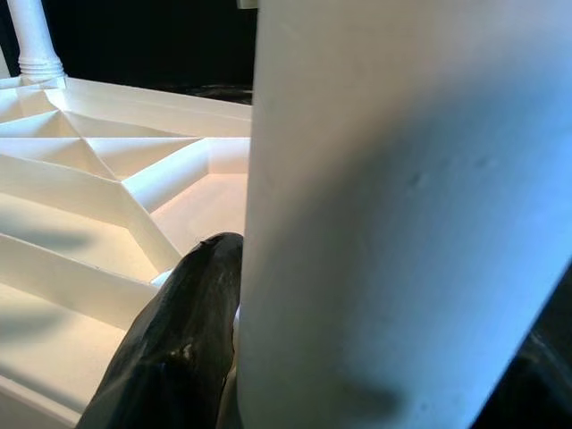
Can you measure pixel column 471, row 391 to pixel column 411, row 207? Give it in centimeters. My estimate is 3.1cm.
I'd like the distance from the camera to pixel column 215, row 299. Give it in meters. Its depth is about 0.069m.
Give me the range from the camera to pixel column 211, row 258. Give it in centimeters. That's 7.7cm.
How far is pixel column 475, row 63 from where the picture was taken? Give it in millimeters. About 42mm.
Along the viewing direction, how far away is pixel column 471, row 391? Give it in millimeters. Roughly 54mm.
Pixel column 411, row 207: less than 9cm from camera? yes
